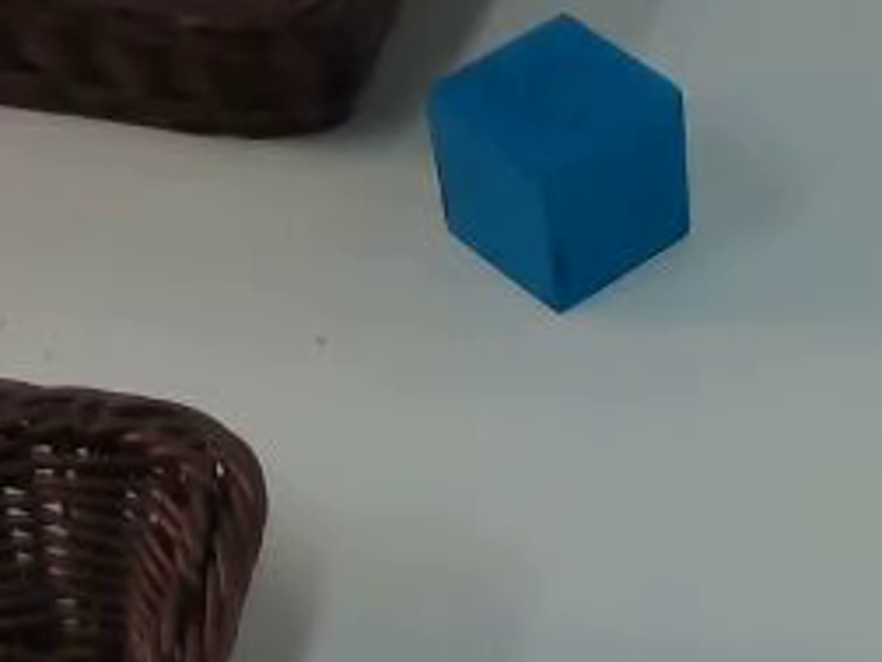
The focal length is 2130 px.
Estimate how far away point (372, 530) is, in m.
0.52
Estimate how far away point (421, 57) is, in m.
0.65
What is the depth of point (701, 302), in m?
0.57
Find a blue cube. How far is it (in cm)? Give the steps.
Pixel: (565, 159)
Endpoints: (501, 43), (625, 271)
Span in pixels = sqrt((625 - 501)^2 + (271 - 43)^2) = 260 px
Physical span: about 6.7 cm
Distance from the camera = focal length * physical span / span in pixels = 2130 * 6.7 / 260 = 54.9 cm
